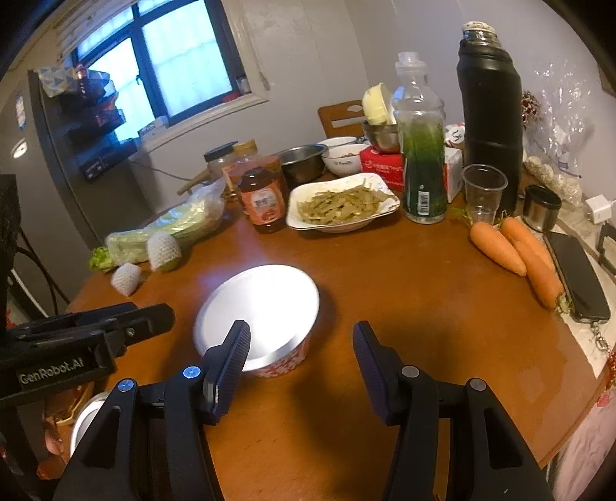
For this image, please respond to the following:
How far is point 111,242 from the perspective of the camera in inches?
15.53

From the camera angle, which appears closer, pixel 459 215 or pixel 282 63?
pixel 459 215

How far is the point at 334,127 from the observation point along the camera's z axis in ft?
3.50

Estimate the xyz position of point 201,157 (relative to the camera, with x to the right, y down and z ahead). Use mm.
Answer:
(-609, -631, 1216)

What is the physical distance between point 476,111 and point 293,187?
398 millimetres

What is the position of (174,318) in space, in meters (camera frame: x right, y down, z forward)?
(-0.085, 0.036, 0.137)

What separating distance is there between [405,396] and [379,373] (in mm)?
14

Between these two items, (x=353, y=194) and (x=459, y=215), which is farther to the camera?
(x=353, y=194)

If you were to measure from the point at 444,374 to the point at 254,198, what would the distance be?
0.32m

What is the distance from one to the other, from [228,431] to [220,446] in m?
0.02

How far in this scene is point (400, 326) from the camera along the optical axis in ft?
0.66

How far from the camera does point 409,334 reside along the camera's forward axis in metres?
0.19

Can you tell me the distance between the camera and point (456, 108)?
1.918 ft

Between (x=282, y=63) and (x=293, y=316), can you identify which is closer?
(x=293, y=316)

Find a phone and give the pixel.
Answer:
[578,278]

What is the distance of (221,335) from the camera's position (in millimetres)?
188

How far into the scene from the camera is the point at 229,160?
0.50m

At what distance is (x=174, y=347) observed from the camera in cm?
24.2
